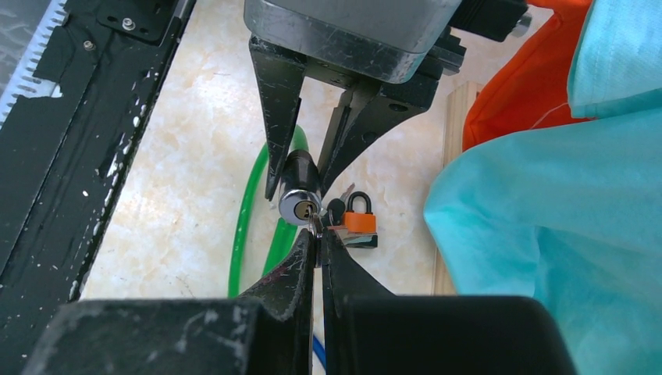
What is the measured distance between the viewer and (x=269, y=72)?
0.422ft

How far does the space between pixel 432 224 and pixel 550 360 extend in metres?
0.402

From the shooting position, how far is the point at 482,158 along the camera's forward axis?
34.5 centimetres

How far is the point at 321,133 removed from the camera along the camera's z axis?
0.451 m

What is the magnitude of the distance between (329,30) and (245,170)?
35.8 centimetres

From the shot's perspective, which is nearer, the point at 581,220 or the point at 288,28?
the point at 288,28

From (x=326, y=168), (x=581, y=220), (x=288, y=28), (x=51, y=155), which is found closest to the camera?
(x=288, y=28)

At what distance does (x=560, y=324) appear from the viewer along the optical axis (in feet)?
1.467

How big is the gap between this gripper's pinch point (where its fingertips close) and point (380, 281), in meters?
0.312

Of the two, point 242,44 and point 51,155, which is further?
point 242,44

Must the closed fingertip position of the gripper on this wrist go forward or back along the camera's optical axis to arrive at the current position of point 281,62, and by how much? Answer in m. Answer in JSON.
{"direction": "back", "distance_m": 0.029}

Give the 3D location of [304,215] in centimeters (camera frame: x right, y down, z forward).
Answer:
(-1.3, 1.2, 16.7)

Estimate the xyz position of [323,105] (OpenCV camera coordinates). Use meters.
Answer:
(-0.011, -0.114, 0.460)

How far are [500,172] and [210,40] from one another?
1.251 ft

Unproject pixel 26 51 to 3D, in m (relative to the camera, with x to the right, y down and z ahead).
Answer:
(-0.329, -0.149, 0.360)

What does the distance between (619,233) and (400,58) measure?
31.8cm

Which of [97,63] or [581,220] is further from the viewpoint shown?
[97,63]

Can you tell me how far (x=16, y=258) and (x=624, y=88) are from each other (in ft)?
1.699

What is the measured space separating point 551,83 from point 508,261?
0.733 feet

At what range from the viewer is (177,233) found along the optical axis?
37.8cm

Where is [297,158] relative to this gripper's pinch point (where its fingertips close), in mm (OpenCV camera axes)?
(-15, -38, 44)

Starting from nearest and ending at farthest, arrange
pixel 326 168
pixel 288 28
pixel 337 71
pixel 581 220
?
1. pixel 288 28
2. pixel 337 71
3. pixel 326 168
4. pixel 581 220

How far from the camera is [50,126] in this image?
0.354 m

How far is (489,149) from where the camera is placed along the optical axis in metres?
0.334

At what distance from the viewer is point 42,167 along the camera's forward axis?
345mm

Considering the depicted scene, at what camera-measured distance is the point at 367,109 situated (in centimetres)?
14.0

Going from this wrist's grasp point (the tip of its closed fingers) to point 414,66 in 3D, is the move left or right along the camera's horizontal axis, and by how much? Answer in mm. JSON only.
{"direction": "right", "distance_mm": 23}
